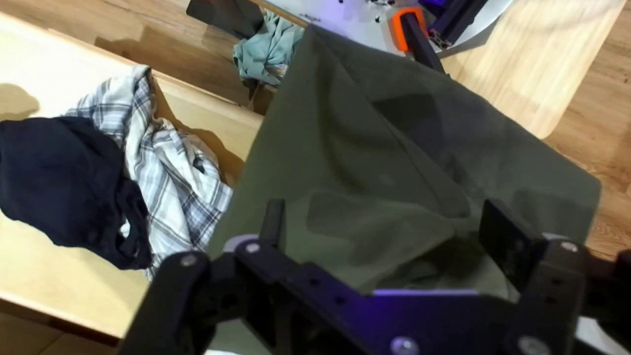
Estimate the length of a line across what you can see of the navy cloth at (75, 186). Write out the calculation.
Real span ≈ 21.7 cm
Endpoints: (75, 117), (75, 246)
Span in the image = 246 - 117 = 129 px
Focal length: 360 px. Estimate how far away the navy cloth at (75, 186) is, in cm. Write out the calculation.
Depth = focal length · real span / span in the image = 360 · 21.7 / 129 = 60.6 cm
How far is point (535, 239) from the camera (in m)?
0.12
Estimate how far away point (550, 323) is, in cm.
7.5
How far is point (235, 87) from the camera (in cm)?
106.3
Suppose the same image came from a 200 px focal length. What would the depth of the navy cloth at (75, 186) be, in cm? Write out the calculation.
Depth = focal length · real span / span in the image = 200 · 21.7 / 129 = 33.6 cm
